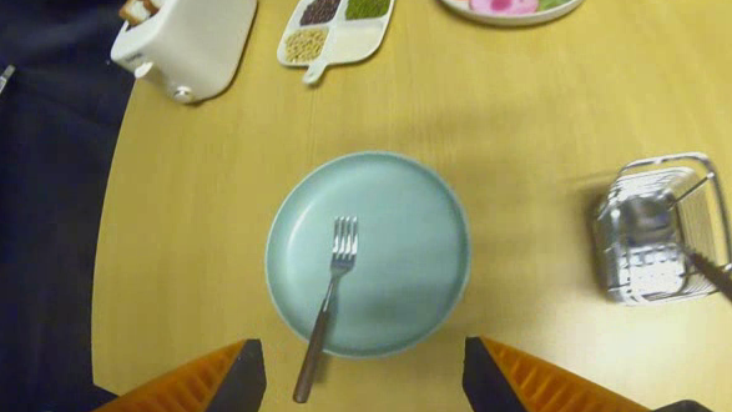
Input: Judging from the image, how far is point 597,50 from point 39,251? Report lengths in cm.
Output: roughly 111.4 cm
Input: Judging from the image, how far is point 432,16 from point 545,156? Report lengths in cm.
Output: roughly 24.7 cm
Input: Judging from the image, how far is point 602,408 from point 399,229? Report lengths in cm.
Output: roughly 28.8 cm
